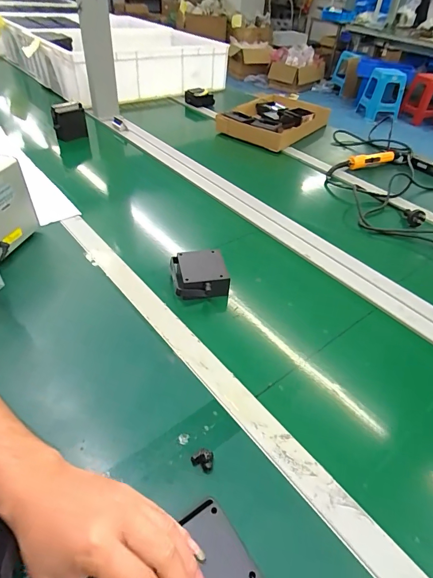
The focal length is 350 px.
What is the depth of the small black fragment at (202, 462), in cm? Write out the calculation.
Edges: (205, 448), (205, 473)
Actual size: about 2.8 cm
Size in the image = 473 - 448 = 25 px
Depth = focal length * actual size / size in the image = 350 * 2.8 / 25 = 39.2 cm
